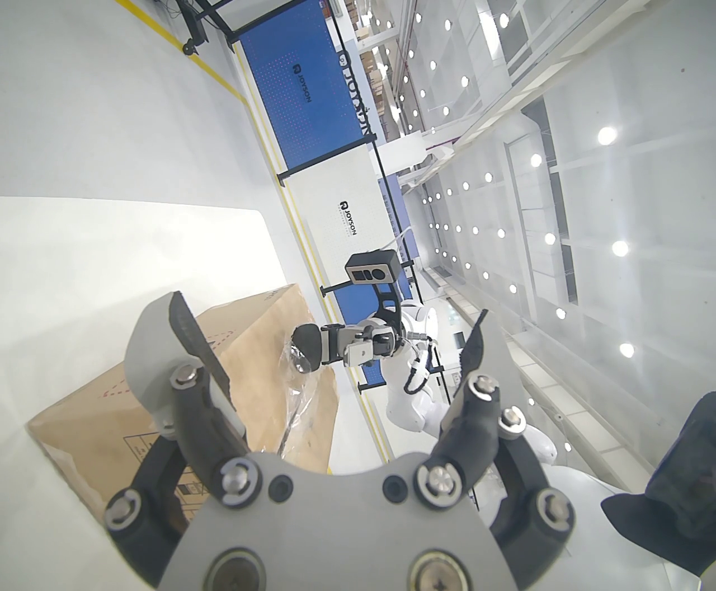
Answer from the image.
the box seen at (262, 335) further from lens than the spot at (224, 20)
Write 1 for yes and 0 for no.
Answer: 0
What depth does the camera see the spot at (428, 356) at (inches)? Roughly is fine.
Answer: Roughly 17 inches.
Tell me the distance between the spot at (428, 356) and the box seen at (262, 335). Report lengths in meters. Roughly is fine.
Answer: Best guess: 0.26 meters.
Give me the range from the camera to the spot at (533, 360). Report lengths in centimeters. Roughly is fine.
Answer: Roughly 539 centimeters from the viewpoint.
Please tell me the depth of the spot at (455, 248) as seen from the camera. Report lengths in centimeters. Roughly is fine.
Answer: The camera is 691 centimeters from the spot at (455, 248).
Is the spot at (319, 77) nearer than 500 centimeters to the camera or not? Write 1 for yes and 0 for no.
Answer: 1
